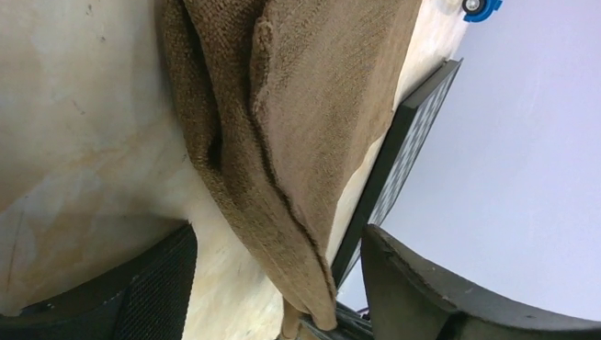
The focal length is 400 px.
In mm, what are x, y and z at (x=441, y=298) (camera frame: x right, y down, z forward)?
(29, 26, 81)

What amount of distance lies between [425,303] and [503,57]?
794 millimetres

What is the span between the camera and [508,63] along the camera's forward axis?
0.756 meters

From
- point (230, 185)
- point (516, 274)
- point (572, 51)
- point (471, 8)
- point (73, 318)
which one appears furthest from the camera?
point (516, 274)

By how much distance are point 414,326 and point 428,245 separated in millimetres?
801

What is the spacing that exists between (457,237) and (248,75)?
803 mm

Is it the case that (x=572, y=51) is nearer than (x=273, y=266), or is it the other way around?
(x=273, y=266)

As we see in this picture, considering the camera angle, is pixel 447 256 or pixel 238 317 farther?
pixel 447 256

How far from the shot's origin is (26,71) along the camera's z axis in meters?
0.068

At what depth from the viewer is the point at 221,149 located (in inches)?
4.55

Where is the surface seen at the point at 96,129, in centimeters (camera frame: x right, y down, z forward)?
(-4.6, -0.9, 8.7)

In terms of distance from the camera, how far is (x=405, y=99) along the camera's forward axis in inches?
18.08

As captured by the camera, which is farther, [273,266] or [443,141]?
[443,141]

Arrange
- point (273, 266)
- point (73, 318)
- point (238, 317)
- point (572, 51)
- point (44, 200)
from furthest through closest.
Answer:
point (572, 51)
point (238, 317)
point (273, 266)
point (44, 200)
point (73, 318)

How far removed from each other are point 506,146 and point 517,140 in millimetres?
21

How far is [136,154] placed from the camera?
10.3cm

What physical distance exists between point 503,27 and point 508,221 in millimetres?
364

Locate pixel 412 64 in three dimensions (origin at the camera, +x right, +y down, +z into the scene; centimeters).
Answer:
(11.1, -10.6, 41.0)

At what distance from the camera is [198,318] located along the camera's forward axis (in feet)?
0.651

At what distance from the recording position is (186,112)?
0.105m

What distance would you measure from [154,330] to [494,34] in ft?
2.702

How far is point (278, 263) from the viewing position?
0.153m

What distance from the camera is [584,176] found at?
0.727m
